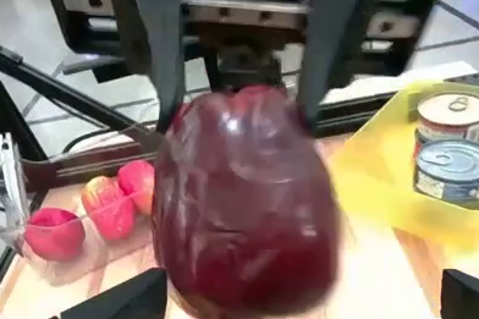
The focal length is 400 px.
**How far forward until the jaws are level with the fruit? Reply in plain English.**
0.4 inches from the fingertips.

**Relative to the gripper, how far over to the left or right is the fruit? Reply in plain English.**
Something like 0.7 inches to the left.

